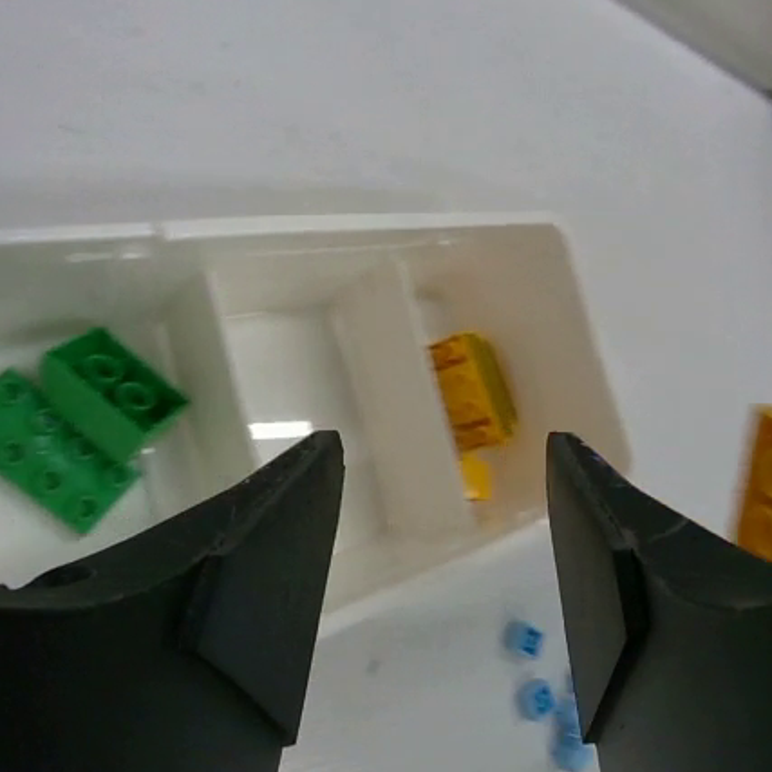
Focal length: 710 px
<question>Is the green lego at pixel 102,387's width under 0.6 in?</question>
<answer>no</answer>
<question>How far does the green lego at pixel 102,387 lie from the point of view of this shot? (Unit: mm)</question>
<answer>261 mm</answer>
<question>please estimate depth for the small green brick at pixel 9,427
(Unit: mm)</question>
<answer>254 mm</answer>
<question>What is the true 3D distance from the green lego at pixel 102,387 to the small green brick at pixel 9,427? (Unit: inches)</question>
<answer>1.3 in</answer>
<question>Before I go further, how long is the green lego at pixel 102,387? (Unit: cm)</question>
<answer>4.8 cm</answer>
